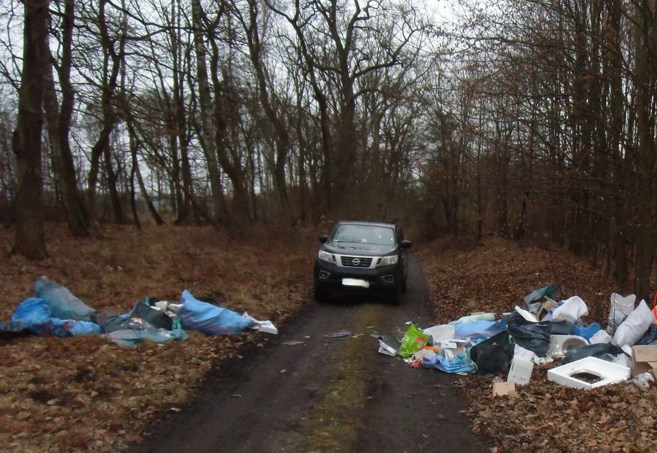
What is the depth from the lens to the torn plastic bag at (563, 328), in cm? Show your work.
Edges: (550, 327), (574, 328)
Real span across the view ≈ 35.4 cm
Span in pixels = √((574 − 550)² + (328 − 327)²) = 24 px
Focal length ≈ 540 px
Depth = focal length × real span ÷ span in pixels = 540 × 35.4 ÷ 24 = 796.5 cm
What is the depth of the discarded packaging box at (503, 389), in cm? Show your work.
Edges: (492, 389), (515, 388)
Real span across the view ≈ 26.0 cm
Span in pixels = √((515 − 492)² + (389 − 388)²) = 23 px
Depth = focal length × real span ÷ span in pixels = 540 × 26.0 ÷ 23 = 610.4 cm
